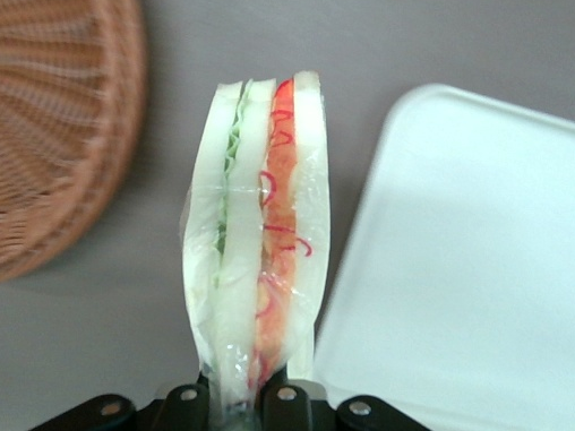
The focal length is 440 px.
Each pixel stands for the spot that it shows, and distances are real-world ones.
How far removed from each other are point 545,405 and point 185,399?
37.0 cm

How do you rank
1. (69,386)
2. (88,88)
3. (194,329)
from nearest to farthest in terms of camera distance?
1. (194,329)
2. (88,88)
3. (69,386)

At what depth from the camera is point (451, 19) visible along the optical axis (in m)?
0.288

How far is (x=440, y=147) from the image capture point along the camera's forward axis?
1.013ft

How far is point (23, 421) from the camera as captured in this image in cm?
37.1

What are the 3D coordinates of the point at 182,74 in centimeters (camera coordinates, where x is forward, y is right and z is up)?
(29.4, -7.0, 9.5)

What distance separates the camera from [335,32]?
28.9cm

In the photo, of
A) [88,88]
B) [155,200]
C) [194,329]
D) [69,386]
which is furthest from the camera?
[69,386]

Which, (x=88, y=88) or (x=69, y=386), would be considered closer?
(x=88, y=88)

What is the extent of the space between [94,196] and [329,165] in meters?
0.156

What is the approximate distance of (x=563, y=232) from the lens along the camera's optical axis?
327 mm

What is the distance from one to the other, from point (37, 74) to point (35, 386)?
0.253 metres

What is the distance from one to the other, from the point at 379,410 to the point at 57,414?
36.2 cm

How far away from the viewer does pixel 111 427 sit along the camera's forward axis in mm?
102

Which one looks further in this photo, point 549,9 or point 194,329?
point 549,9

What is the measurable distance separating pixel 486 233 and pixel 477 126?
0.263ft

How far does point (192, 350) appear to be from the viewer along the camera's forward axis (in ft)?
1.158

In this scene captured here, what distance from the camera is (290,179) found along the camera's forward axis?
0.478ft

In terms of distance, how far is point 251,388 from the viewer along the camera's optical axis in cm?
12.5

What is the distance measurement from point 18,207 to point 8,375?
156 millimetres

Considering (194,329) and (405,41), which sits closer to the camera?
(194,329)

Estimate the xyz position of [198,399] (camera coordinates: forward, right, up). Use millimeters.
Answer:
(113, -23, -48)

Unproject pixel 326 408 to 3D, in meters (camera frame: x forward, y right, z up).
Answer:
(0.117, 0.010, -0.052)
